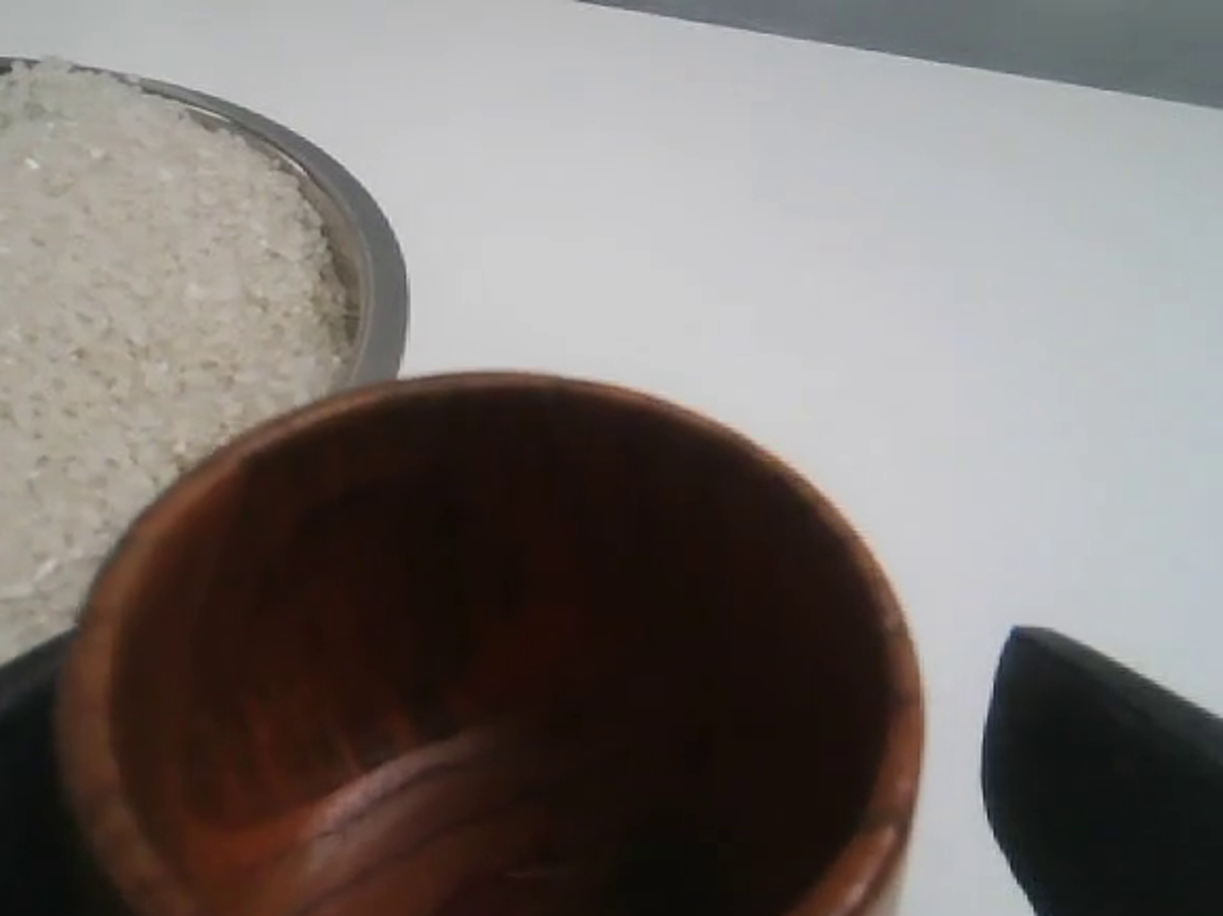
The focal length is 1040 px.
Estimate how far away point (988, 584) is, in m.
0.197
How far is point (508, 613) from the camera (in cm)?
12.5
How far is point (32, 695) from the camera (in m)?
0.084
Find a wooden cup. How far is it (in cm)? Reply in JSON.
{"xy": [491, 689], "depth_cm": 12.8}
